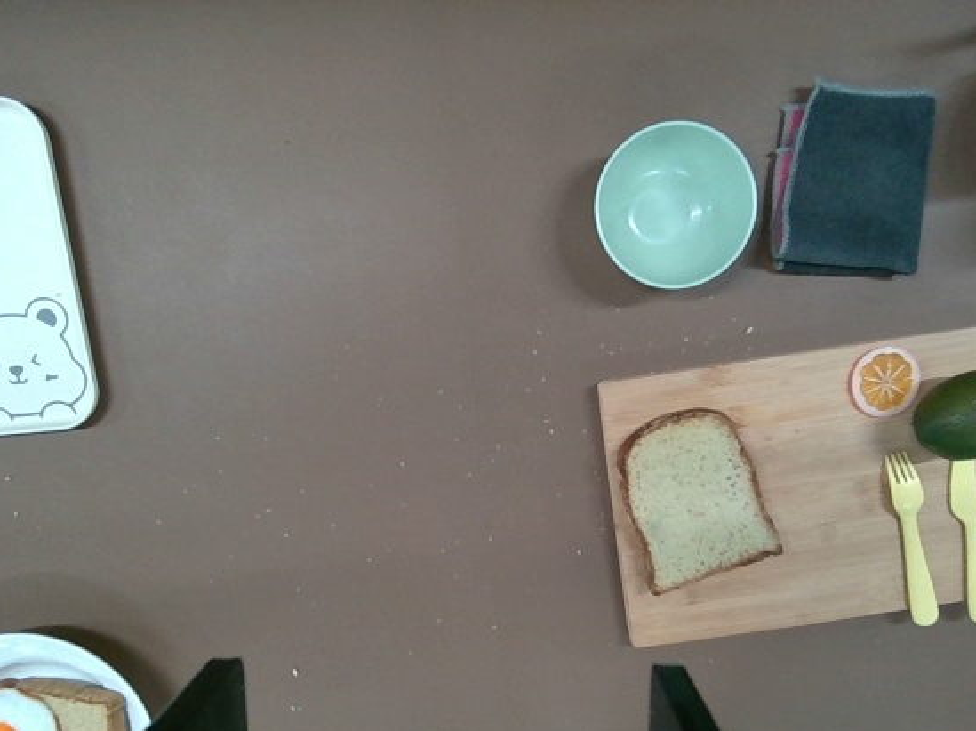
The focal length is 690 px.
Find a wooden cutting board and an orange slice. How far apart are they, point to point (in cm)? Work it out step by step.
Wooden cutting board: pixel (816, 452), depth ≈ 57.5 cm
Orange slice: pixel (888, 374), depth ≈ 55.9 cm
Gap across the image ≈ 8.3 cm
Depth gap = 57.5 − 55.9 = 1.6 cm
Straight-line distance = √(gap across the image² + depth gap²) = √(8.3² + 1.6²) = 8.5 cm
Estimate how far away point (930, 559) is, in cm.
58.8
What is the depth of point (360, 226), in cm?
56.2
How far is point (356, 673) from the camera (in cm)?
63.0
